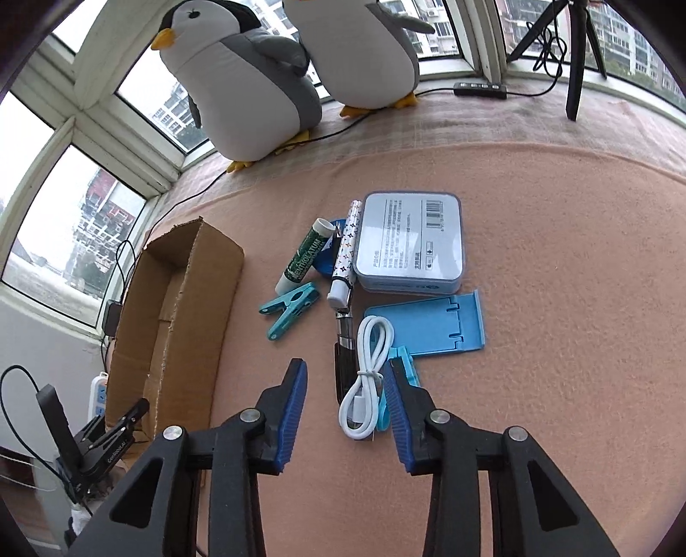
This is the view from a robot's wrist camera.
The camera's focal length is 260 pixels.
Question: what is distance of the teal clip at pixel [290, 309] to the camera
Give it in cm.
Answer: 20.1 cm.

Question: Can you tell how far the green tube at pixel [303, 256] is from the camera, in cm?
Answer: 19.4 cm.

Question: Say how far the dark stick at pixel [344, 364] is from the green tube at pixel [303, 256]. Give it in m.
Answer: 0.084 m.

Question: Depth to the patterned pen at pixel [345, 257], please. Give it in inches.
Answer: 6.4 in.

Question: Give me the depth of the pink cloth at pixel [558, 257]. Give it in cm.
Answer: 13.9 cm.

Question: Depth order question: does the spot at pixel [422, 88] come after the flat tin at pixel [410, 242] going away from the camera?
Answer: Yep.

